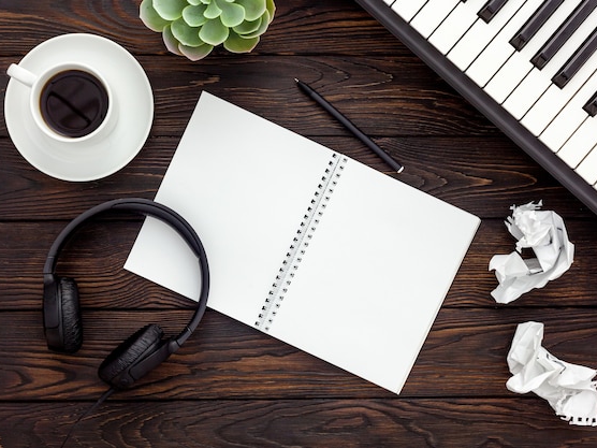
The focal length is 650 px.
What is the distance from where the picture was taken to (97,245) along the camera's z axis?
0.87m

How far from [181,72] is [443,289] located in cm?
46

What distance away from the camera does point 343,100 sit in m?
0.88

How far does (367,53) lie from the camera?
2.91 feet

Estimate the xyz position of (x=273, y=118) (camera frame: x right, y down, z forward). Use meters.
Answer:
(-0.03, -0.14, 0.88)

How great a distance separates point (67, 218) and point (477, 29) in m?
0.57

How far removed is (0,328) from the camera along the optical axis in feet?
2.85

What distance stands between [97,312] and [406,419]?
17.6 inches

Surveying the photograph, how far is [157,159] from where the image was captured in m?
0.87

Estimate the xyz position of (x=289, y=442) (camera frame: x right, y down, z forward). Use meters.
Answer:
(-0.01, 0.30, 0.88)

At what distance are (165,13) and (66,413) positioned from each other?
0.54 m

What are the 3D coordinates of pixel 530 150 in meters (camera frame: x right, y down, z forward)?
(0.28, -0.09, 0.79)

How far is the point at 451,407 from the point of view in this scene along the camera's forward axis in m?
0.89

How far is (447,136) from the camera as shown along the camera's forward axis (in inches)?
35.1

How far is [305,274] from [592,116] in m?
0.40

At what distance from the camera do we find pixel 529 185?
90cm

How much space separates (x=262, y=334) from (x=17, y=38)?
516 millimetres

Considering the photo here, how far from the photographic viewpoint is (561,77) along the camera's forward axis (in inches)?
29.1
